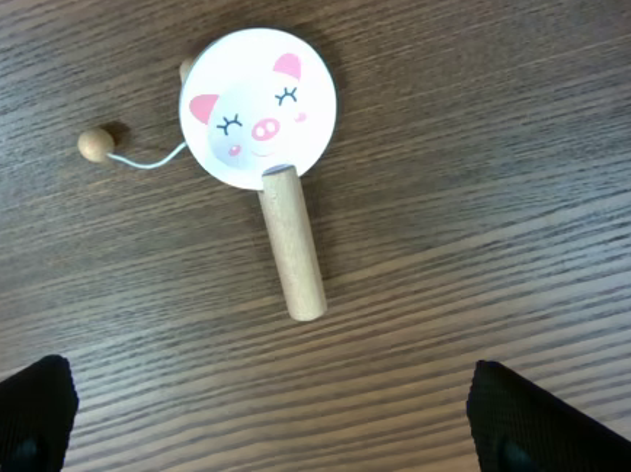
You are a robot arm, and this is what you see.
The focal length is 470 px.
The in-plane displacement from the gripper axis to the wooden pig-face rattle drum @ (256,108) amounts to 0.2 inches left and 1.5 inches up.
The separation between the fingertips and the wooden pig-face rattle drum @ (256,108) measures 3.3 inches.
